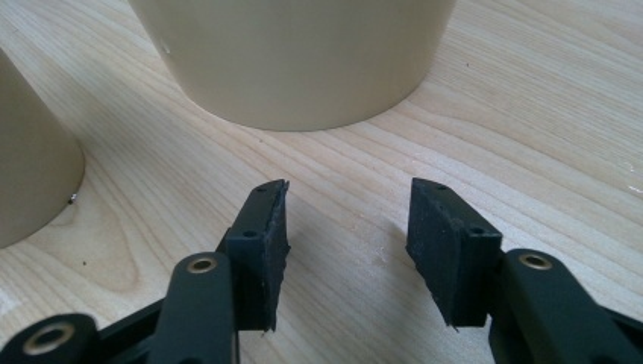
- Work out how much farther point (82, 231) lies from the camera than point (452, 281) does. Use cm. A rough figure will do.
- 4 centimetres.
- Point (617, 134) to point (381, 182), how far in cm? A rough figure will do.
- 10 centimetres.
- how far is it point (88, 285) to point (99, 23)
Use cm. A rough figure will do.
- 15 centimetres.
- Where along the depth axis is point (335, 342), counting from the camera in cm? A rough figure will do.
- 10 centimetres.
